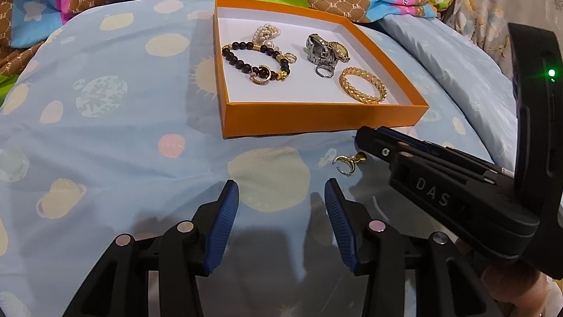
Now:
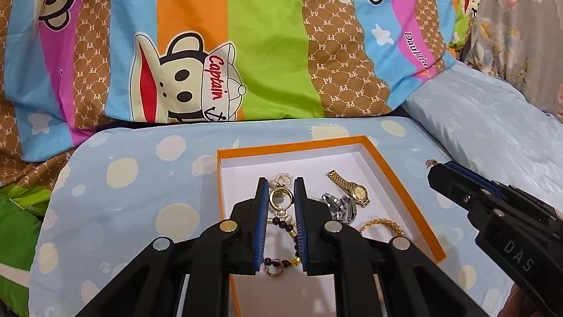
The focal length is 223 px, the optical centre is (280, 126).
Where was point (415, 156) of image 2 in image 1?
[390, 53]
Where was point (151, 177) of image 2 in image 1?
[147, 20]
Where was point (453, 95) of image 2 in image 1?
[428, 30]
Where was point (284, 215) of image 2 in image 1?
[271, 45]
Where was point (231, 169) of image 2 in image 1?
[224, 20]
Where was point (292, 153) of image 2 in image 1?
[281, 14]
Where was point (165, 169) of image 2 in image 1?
[161, 16]
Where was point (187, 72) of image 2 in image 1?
out of view
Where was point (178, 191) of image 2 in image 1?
[171, 27]
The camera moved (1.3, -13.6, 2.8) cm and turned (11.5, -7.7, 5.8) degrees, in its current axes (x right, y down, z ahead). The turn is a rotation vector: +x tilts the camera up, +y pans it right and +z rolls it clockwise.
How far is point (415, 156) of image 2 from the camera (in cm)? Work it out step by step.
Match in image 1: (390, 53)
Lens distortion: too large to triangulate
Depth ≈ 32.1 cm
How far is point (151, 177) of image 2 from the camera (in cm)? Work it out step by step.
Match in image 1: (147, 20)
Lens distortion: too large to triangulate
Depth ≈ 24.5 cm
